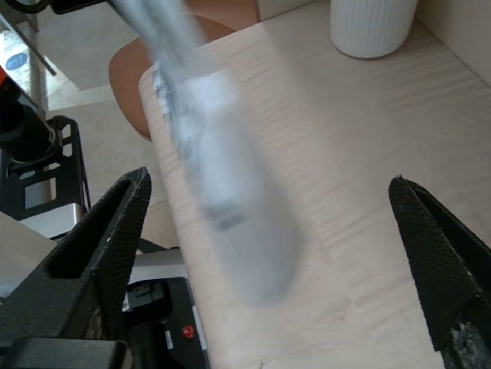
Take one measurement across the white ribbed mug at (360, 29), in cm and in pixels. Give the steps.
Physical span: about 8.7 cm
Edge pixels: (330, 29), (409, 29)
Span in pixels = 409 - 330 = 79 px
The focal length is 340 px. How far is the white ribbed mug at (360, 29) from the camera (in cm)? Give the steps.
Distance from the camera = focal length * physical span / span in pixels = 340 * 8.7 / 79 = 37.4 cm
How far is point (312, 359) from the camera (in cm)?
25.6
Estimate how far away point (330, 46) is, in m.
0.434
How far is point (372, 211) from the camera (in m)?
0.306
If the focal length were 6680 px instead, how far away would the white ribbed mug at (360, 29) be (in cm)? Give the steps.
Distance from the camera = focal length * physical span / span in pixels = 6680 * 8.7 / 79 = 735.6 cm
